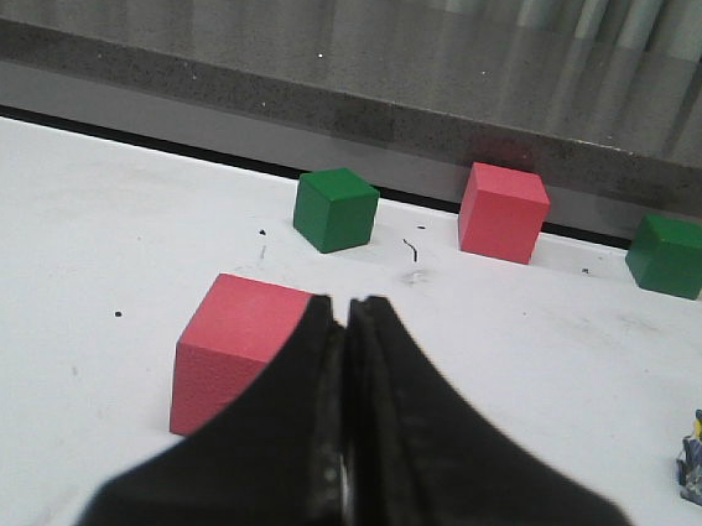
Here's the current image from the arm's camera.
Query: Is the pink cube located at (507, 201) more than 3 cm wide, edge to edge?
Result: yes
